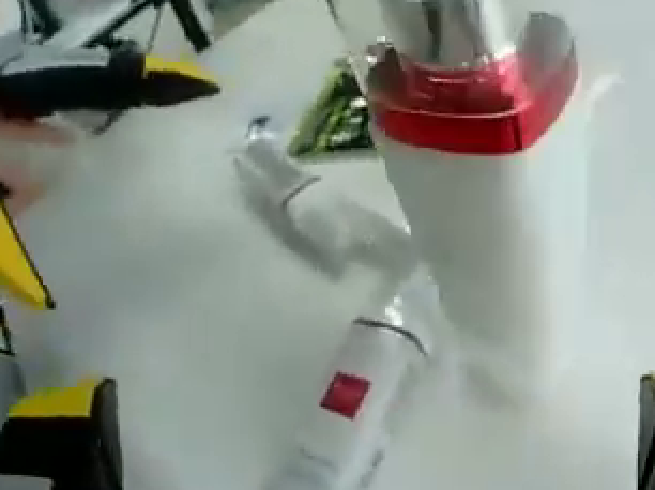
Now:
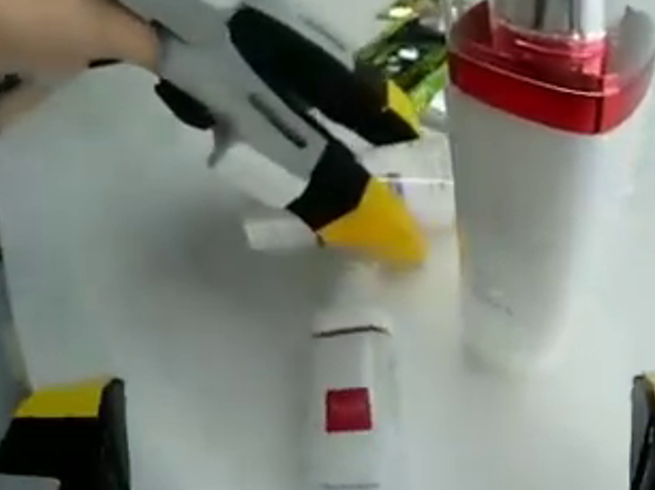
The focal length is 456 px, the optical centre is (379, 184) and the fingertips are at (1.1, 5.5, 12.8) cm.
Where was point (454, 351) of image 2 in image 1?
[460, 381]
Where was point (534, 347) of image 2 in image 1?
[529, 363]
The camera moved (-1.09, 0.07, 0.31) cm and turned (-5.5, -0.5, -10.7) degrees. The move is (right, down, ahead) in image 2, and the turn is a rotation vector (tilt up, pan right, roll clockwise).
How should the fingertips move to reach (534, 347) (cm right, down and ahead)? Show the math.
In image 1: (529, 363)
Lens distortion: noticeable, but triangulation still works here
Corrected for the turn = (529, 363) rotated by (5.5, 0.5, 10.7) degrees = (497, 339)
Parallax in x = 497 - 534 = -37 px
Pixels from centre = 497 - 379 = 118 px
Depth = (focal length × move right - pixels from centre × move ahead) / parallax = (456 × (-1.09) - 118 × 0.31) / (-37) = (-497.04 - 36.58) / (-37) = -533.62 / (-37) = 14.4 cm
Right of the camera ≈ 5.4 cm
Down from the camera ≈ 5.7 cm
Offset = (right, down, depth) - fingertips = (5.4, 5.7, 14.4) - (1.1, 5.5, 12.8) = (4.3, 0.2, 1.6) cm
Would the fingertips close on that exact spot? no
